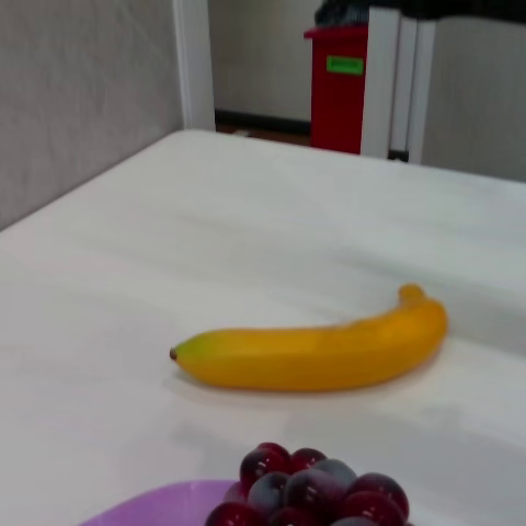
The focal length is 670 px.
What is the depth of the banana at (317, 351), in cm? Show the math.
True size ≈ 16.8 cm
Edges: (196, 380), (447, 321)
Size in the image = √((447 - 196)² + (380 - 321)²) = 258 px
Depth = focal length · true size / size in the image = 670 · 16.8 / 258 = 43.6 cm
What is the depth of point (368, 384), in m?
0.422
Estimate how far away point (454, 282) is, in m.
0.506
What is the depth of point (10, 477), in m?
0.389
